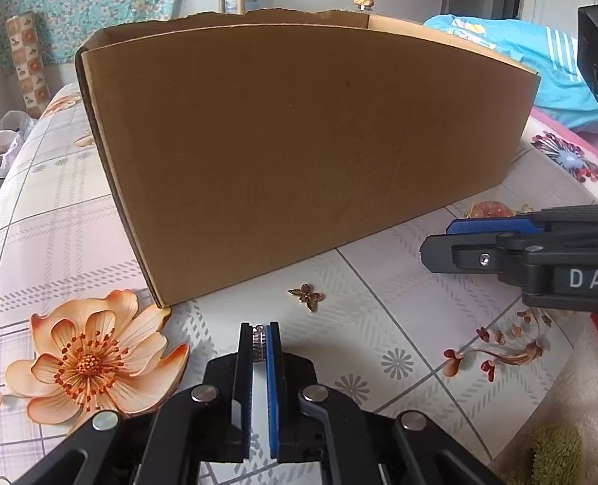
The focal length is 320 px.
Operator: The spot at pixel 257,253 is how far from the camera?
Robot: The distance between the lens and the spot at pixel 257,253 is 5.5 in.
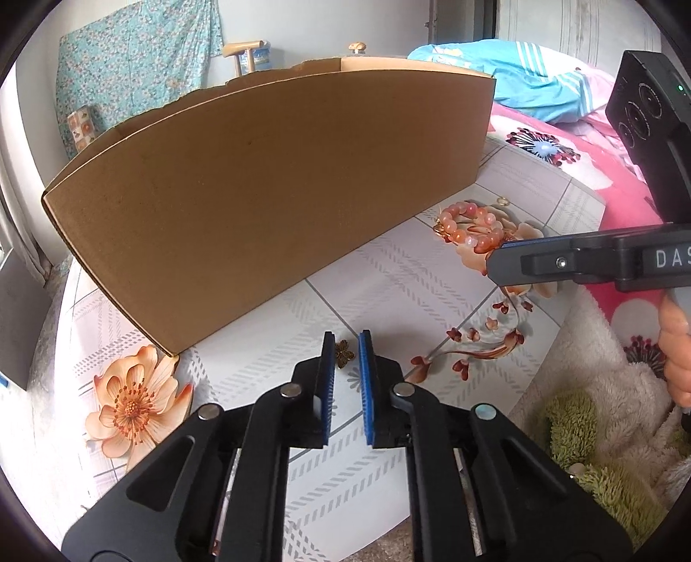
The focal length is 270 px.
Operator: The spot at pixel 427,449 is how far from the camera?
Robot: The distance between the lens and the spot at pixel 427,449 is 2.1 in.
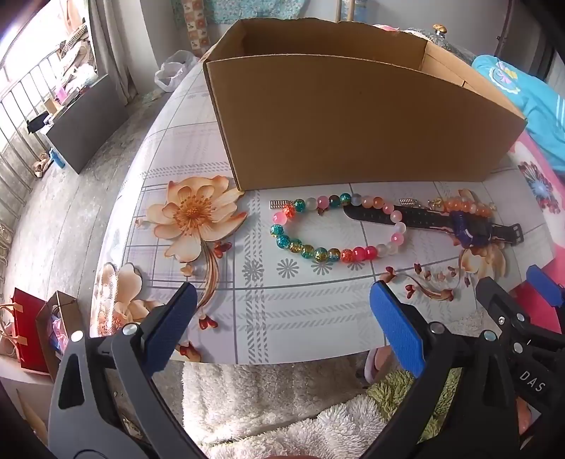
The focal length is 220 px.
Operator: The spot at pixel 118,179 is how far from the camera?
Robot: The distance between the lens and the spot at pixel 118,179 is 32.6 in.
